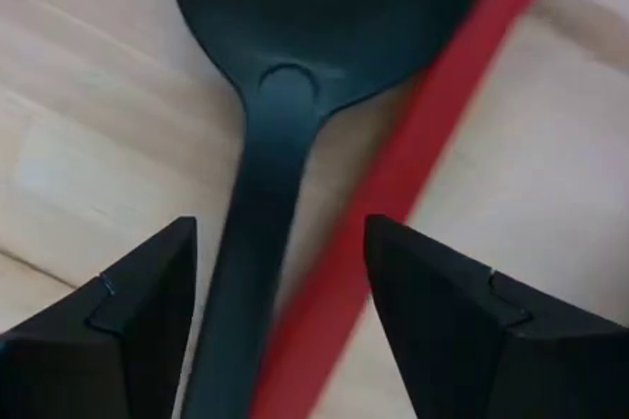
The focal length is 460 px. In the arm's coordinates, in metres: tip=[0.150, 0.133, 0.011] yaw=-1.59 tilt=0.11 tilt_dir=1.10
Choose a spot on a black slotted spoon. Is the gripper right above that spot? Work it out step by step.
Black slotted spoon: pixel (284, 121)
Where the gripper would land: (291, 223)
Error right in the picture ≈ -0.002 m
Error up in the picture ≈ 0.025 m
Picture right, in the arm's axes = (cos(yaw), sin(yaw)) = (cos(-1.59), sin(-1.59)) = (-0.019, -1.000)
Picture up, in the arm's axes = (-sin(yaw), cos(yaw)) = (1.000, -0.019)
Move = error right × picture right + error up × picture up = -0.002 × (-0.019, -1.000) + 0.025 × (1.000, -0.019) = (0.025, 0.002) m
Target = tip + move = (0.150, 0.133) + (0.025, 0.002) = (0.175, 0.135) m
Length of the move = √(0.025² + 0.002²) = 0.025 m
Lined up (within 0.02 m)? 0.025 ≥ 0.02, so no
